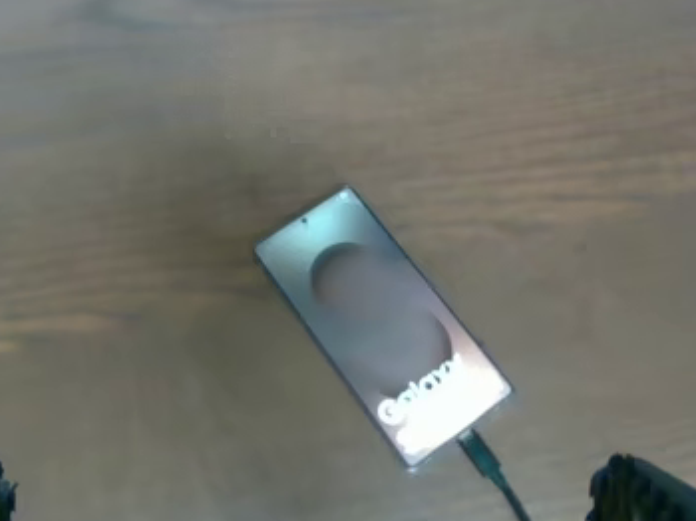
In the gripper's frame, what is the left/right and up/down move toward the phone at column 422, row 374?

Right by 2.6in and down by 5.8in

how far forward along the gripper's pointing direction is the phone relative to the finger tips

9.2in

